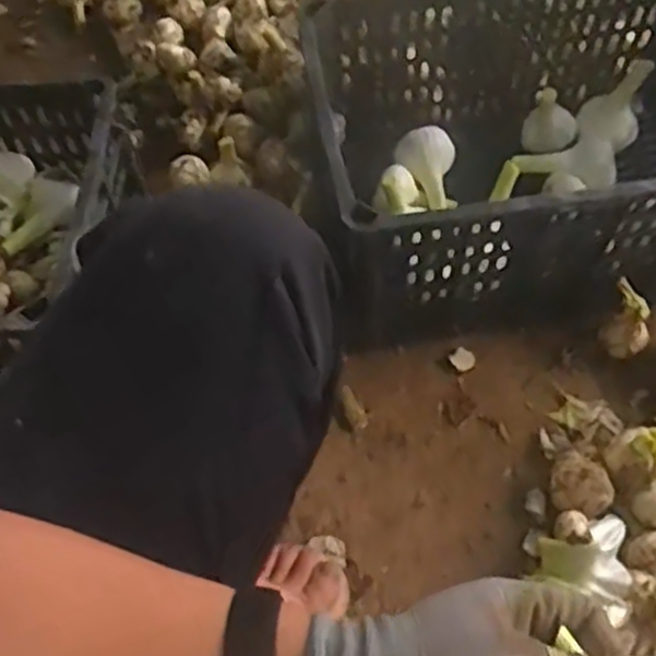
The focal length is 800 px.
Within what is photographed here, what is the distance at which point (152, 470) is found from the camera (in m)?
0.428

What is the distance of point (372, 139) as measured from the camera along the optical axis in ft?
3.400

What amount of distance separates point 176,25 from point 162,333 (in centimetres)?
85.6

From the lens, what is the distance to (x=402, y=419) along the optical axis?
0.842 meters

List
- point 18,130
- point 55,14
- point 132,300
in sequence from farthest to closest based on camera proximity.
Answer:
point 55,14 → point 18,130 → point 132,300

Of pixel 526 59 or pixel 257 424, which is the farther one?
pixel 526 59

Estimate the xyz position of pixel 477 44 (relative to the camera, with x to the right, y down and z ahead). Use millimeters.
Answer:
(172, -325, 929)

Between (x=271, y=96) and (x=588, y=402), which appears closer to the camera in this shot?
(x=588, y=402)

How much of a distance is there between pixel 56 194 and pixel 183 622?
1.960 ft

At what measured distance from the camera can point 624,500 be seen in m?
0.773

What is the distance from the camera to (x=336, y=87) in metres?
0.962

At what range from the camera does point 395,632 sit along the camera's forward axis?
0.338 metres

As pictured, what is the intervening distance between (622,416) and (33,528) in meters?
0.646

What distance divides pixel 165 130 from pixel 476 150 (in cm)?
40.8

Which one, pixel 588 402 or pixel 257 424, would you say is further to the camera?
pixel 588 402

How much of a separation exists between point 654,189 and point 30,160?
62.7cm

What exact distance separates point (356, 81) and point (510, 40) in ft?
0.598

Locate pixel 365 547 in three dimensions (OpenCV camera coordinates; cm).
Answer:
(3.6, 21.4, 76.7)

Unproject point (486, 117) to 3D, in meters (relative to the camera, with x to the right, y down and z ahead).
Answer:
(0.201, -0.265, 1.020)

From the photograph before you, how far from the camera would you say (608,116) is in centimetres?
95.8

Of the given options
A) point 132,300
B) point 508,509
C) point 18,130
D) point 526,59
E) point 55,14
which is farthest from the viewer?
point 55,14

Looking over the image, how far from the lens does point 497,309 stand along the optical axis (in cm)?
87.4

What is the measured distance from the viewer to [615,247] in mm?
804
